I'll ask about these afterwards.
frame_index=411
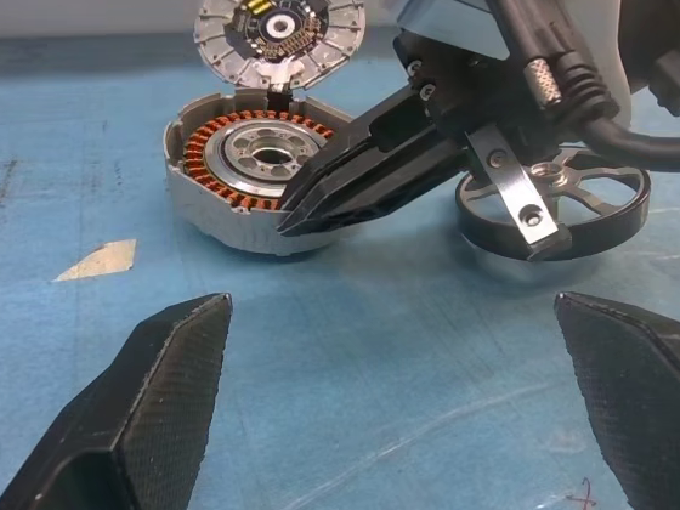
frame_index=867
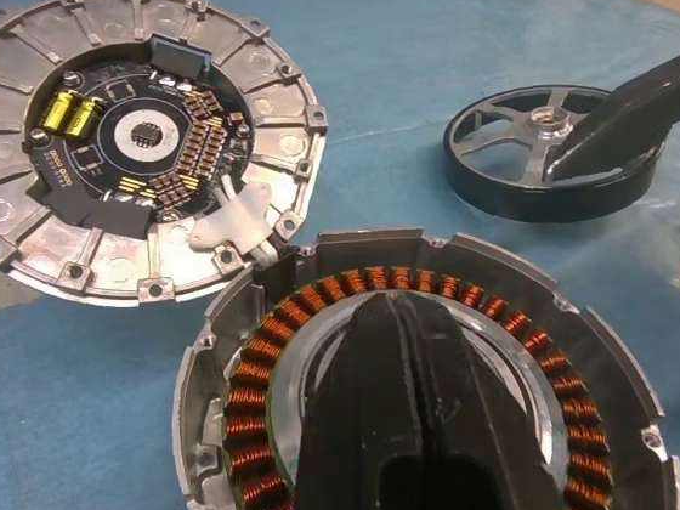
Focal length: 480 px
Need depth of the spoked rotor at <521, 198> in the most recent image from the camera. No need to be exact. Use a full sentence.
Along the camera's viewing axis, the spoked rotor at <521, 198> in the most recent image is 18 centimetres out.
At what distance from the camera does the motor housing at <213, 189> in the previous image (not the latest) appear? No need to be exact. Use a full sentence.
The camera is separated from the motor housing at <213, 189> in the previous image (not the latest) by 19 centimetres.
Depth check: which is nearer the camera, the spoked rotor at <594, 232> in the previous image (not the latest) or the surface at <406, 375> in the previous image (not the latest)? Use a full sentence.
When the spoked rotor at <594, 232> in the previous image (not the latest) and the surface at <406, 375> in the previous image (not the latest) are compared by distance to the camera, the closer is the surface at <406, 375> in the previous image (not the latest).
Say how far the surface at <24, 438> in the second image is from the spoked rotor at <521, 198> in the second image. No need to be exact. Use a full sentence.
The surface at <24, 438> in the second image and the spoked rotor at <521, 198> in the second image are 17 centimetres apart.
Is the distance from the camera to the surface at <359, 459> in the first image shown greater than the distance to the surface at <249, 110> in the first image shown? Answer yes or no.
No
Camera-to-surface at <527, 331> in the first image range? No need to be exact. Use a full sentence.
The camera depth at the surface at <527, 331> in the first image is 17 centimetres.
